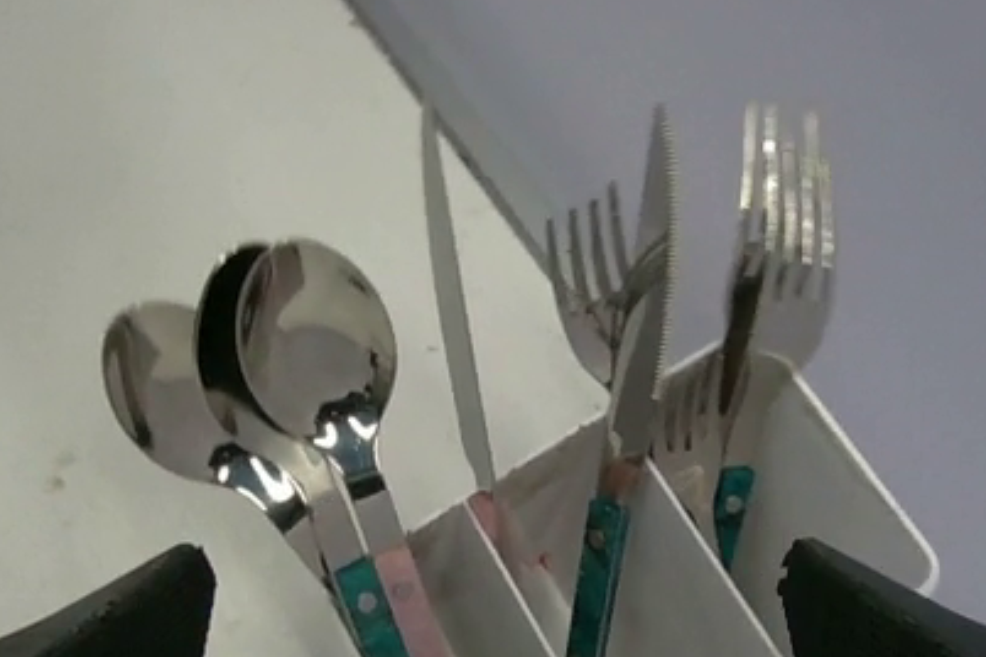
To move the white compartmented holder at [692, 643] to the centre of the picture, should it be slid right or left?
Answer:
left
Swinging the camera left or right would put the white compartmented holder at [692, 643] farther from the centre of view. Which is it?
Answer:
left
